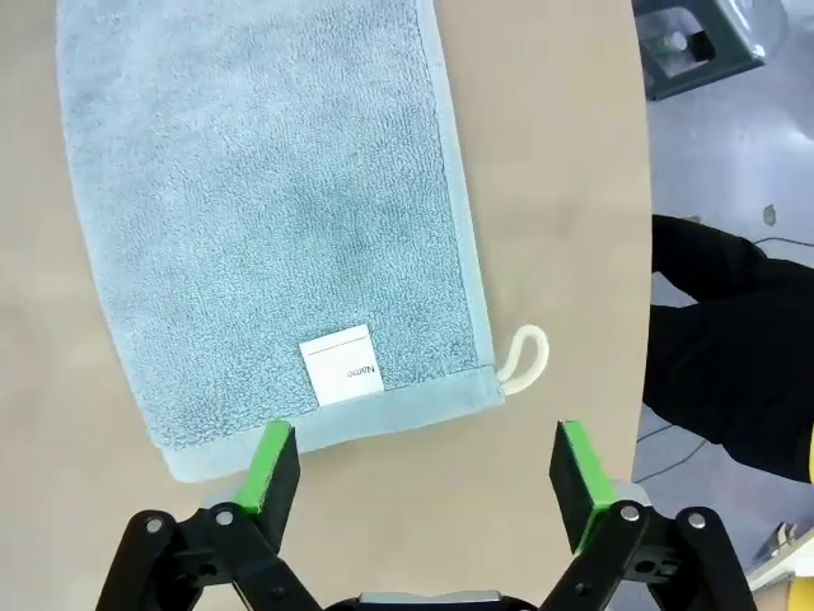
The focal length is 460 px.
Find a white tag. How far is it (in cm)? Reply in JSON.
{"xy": [340, 359], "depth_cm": 20.9}
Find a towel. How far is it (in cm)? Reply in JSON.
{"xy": [263, 155], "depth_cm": 17.9}
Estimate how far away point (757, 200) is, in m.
1.157
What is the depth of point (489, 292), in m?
0.211
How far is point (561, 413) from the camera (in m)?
0.238
